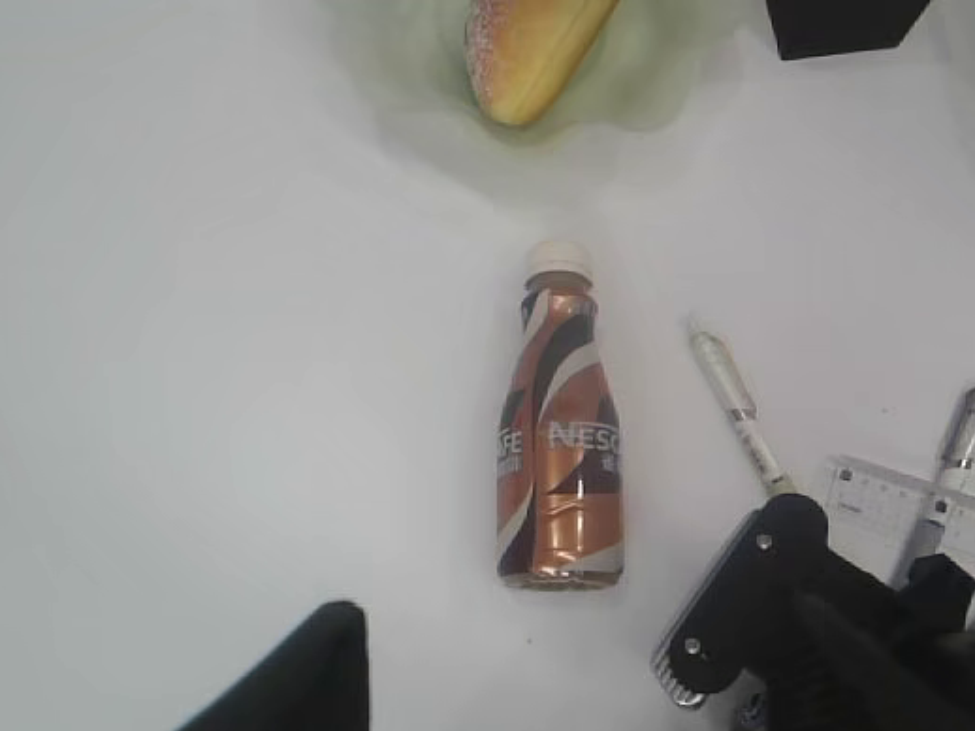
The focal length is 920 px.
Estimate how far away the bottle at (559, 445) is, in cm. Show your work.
Real size ≈ 16.5 cm
Edge pixels: (559, 242), (559, 588)
Apparent size = 588 - 242 = 346 px
Depth = focal length · real size / apparent size = 920 · 16.5 / 346 = 43.9 cm
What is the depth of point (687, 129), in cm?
50.6
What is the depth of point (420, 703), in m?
0.43
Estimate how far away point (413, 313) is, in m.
0.47
